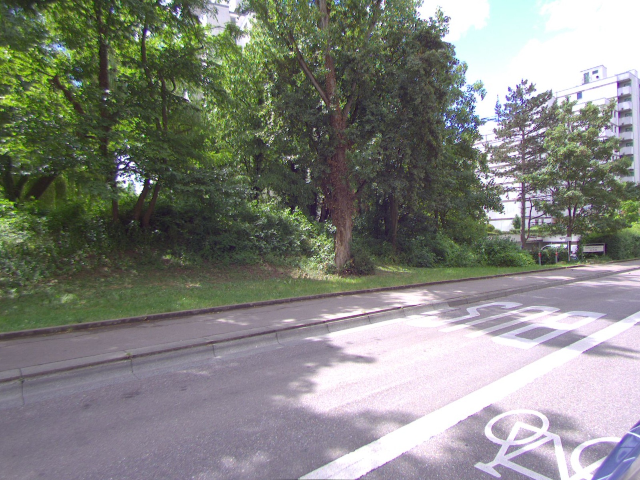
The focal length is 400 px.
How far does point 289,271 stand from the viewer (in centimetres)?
1322

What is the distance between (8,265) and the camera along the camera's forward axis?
9.85 metres

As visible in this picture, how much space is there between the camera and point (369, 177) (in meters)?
14.4

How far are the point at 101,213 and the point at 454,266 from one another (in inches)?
553

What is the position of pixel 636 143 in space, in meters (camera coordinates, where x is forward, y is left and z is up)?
(74.35, -59.51, 17.47)

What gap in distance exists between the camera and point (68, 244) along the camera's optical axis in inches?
449

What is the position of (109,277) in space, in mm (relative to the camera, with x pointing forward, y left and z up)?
(10345, 5467, -930)

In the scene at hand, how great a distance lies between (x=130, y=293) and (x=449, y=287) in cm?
812

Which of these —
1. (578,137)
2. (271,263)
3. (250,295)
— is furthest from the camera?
(578,137)

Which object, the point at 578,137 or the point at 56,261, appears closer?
the point at 56,261

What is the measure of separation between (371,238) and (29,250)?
15.1 meters

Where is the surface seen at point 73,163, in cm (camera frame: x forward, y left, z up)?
(1041, 648, 195)

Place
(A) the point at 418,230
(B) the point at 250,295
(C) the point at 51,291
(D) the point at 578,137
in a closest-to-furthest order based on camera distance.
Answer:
1. (B) the point at 250,295
2. (C) the point at 51,291
3. (A) the point at 418,230
4. (D) the point at 578,137

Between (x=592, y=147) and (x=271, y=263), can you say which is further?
(x=592, y=147)

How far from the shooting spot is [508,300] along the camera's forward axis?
9.41 m

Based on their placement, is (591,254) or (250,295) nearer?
(250,295)

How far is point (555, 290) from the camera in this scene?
11.3 metres

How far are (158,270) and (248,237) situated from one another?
3929 millimetres

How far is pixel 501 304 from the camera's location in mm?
8907

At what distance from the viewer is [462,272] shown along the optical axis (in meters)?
14.0

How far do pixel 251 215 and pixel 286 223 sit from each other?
165 cm

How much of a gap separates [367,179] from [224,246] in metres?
5.31

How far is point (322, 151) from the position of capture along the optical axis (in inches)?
516
